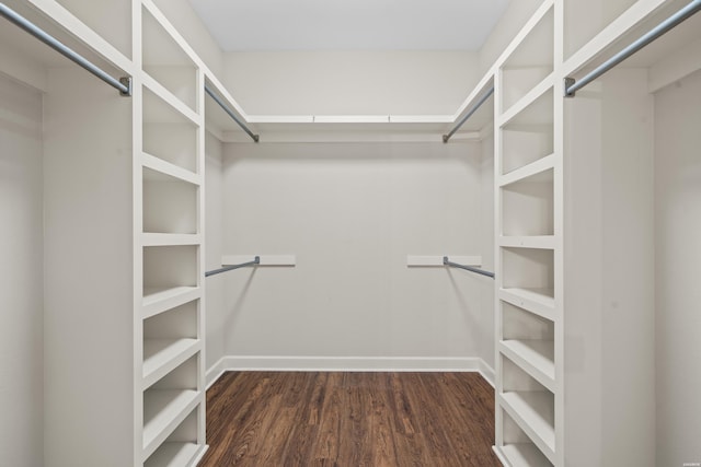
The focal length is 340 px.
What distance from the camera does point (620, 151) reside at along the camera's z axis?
124cm

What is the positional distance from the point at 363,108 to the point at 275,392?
220 cm

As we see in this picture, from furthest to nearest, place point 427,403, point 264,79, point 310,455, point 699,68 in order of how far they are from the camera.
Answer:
point 264,79
point 427,403
point 310,455
point 699,68

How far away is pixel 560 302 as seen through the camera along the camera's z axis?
1.20 metres

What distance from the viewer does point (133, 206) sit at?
1.17 m

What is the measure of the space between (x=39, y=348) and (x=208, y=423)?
3.40ft

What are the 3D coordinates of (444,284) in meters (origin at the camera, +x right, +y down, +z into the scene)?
(0.75, 0.41, 2.68)

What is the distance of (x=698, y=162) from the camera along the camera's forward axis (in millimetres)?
1183

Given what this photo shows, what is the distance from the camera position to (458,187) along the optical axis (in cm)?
268

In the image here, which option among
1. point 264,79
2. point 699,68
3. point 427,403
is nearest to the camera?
point 699,68

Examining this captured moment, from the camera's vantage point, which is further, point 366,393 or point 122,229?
point 366,393

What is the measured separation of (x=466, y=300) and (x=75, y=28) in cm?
266

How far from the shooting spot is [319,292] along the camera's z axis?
2699mm

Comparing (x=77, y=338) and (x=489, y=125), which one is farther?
(x=489, y=125)

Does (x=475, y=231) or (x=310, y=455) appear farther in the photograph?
(x=475, y=231)

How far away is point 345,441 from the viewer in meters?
1.75

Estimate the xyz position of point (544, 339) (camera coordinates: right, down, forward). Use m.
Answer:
(1.00, 0.54, 1.72)

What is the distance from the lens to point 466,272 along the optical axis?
2678 mm

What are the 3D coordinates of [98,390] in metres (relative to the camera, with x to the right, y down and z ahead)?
(-0.87, 0.55, 1.16)

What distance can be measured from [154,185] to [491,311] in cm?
229

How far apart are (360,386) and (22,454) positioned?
174cm

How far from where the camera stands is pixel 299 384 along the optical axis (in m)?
2.42

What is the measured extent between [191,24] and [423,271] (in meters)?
2.36
